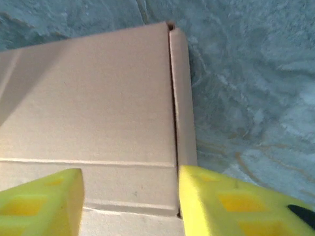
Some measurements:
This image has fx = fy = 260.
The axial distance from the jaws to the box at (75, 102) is 7 centimetres.
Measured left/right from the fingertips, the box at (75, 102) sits 3 centimetres to the left.
